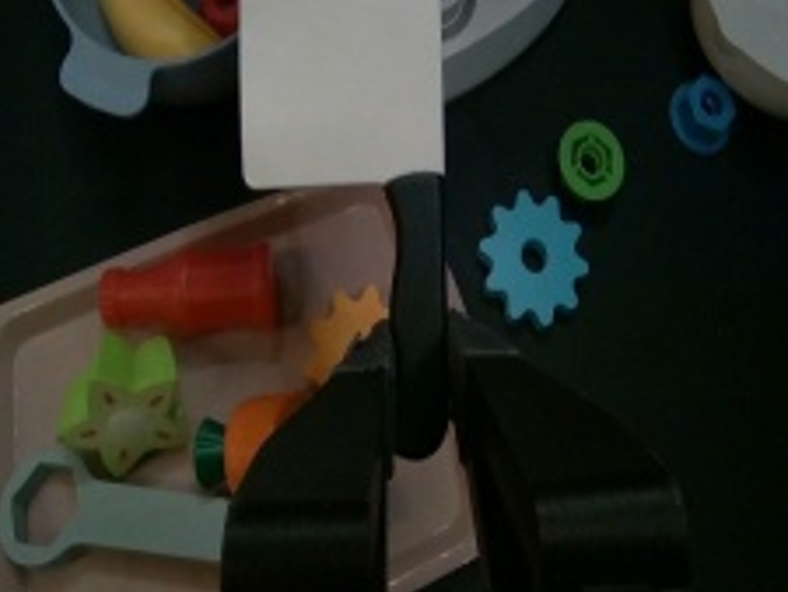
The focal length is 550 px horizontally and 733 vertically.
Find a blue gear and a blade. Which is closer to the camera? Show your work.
Blue gear: pixel (530, 253), depth ≈ 29.2 cm
Blade: pixel (341, 43), depth ≈ 11.8 cm
Compare the depths: 11.8 < 29.2
Closer: blade
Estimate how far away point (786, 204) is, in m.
0.31
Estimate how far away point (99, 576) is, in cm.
24.1
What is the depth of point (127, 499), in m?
0.23
